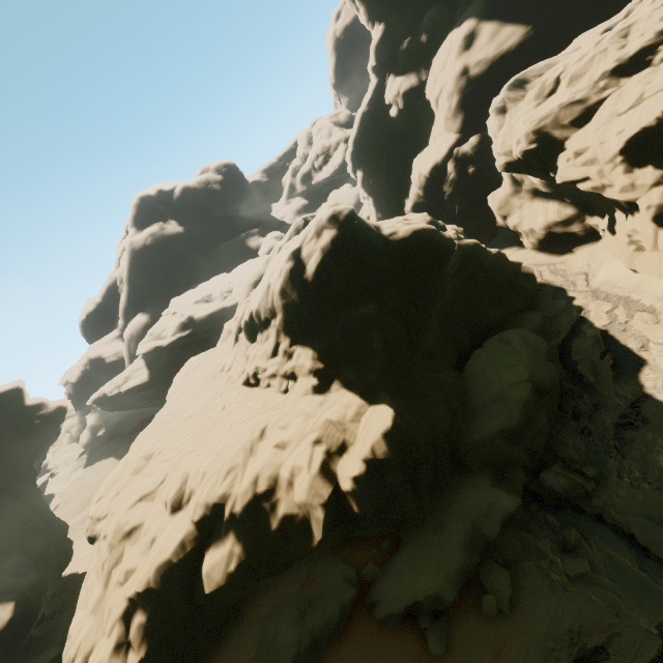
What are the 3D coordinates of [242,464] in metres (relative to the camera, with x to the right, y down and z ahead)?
(-2.94, 4.41, 10.99)

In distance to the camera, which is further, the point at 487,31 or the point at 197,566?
the point at 487,31

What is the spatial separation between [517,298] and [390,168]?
27.6 meters

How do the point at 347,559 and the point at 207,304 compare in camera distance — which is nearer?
the point at 347,559

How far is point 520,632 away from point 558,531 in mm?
2806

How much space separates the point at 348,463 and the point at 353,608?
4589 millimetres

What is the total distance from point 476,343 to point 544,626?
1208cm

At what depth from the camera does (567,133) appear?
669 inches

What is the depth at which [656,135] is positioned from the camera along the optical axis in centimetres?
1351

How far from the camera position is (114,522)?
1418cm

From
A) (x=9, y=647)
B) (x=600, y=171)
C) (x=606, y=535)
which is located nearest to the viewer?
(x=606, y=535)

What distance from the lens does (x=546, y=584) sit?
8758 mm

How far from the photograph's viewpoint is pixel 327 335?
1244cm

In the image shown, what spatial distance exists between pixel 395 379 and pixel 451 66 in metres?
30.5

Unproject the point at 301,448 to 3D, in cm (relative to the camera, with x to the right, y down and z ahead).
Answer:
(-94, 372, 1059)

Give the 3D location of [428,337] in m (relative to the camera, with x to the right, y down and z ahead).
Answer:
(4.63, 0.27, 15.84)

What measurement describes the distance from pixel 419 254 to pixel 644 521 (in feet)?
32.7

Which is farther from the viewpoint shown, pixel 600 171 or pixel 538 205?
pixel 538 205

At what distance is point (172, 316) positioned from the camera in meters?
50.6

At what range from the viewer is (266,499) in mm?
10141

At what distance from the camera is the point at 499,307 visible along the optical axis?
1834 centimetres

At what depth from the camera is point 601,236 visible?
2089 centimetres

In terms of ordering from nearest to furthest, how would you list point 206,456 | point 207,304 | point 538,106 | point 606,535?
point 606,535 < point 206,456 < point 538,106 < point 207,304
